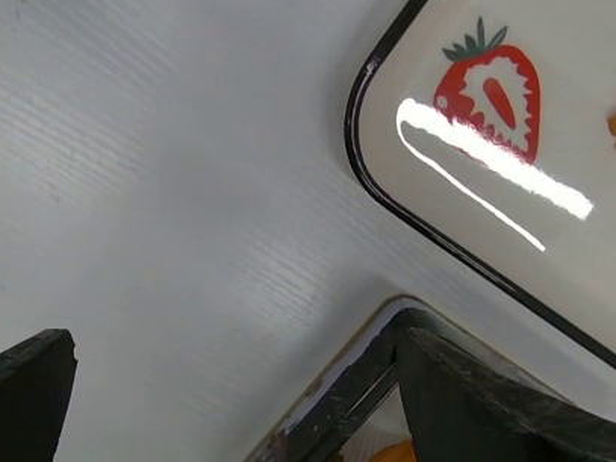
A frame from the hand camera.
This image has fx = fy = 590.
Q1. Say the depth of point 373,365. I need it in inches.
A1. 11

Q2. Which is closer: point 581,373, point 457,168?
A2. point 457,168

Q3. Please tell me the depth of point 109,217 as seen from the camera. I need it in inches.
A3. 11

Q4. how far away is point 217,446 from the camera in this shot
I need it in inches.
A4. 13

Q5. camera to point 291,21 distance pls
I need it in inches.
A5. 10

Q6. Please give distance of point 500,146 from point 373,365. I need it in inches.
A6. 5

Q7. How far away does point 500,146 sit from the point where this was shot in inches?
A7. 11

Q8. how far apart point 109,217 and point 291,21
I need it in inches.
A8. 5

